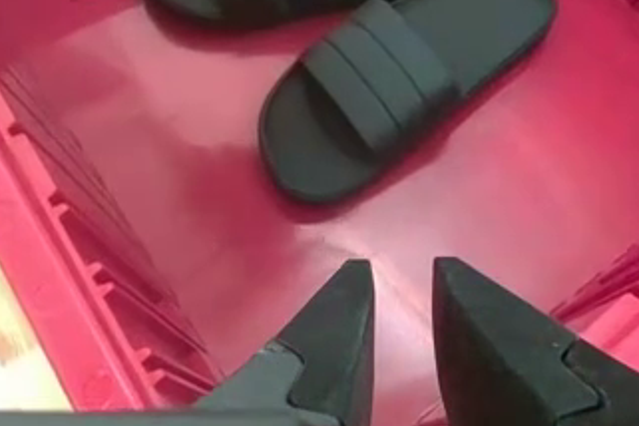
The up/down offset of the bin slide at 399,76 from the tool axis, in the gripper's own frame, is 1.1 in down.
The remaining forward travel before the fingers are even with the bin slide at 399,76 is 11.4 in.
